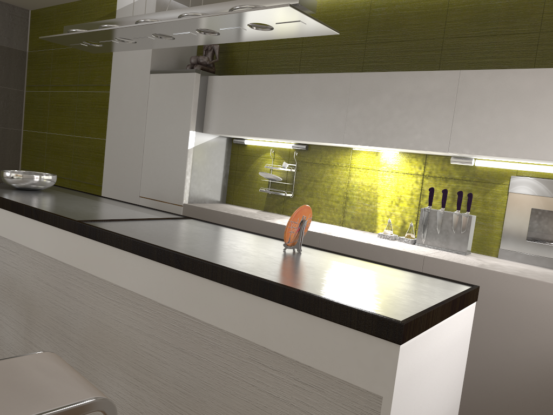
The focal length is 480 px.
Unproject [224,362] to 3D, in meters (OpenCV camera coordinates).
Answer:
(-0.19, 0.58, 1.79)

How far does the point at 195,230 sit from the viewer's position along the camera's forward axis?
217cm

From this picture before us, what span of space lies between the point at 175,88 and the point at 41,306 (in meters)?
1.85

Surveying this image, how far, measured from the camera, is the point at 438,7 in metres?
2.90

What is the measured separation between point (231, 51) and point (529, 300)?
2.88 metres

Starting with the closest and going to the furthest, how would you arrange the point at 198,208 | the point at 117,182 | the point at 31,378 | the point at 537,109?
the point at 31,378, the point at 537,109, the point at 198,208, the point at 117,182

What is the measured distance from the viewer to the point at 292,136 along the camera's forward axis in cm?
316

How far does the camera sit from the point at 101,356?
2275 millimetres

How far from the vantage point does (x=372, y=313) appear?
1.19m

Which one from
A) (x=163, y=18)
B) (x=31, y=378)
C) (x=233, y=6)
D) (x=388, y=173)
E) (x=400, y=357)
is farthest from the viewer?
(x=388, y=173)

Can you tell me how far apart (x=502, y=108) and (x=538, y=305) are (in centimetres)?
96

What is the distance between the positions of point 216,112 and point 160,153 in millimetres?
583

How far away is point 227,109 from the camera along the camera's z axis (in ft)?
11.5

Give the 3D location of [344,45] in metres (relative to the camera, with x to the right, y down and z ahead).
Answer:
(0.47, -1.12, 3.30)

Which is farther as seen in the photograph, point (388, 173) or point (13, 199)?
point (388, 173)

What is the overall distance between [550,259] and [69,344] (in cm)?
255

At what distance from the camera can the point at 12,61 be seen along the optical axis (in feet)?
16.3

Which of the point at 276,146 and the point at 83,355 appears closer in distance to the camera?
the point at 83,355

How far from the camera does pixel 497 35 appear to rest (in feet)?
8.86

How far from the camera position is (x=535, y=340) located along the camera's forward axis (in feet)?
7.15

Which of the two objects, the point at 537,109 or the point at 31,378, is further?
the point at 537,109

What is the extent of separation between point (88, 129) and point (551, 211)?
3752mm

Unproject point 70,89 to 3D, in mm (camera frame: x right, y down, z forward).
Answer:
(-1966, -1126, 4571)
